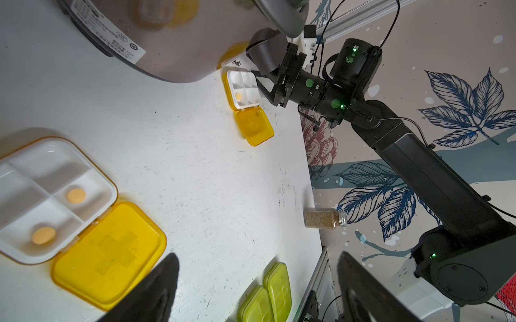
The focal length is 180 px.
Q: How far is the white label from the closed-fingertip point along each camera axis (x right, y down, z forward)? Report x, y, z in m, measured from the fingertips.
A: (-0.126, -0.147, 0.047)
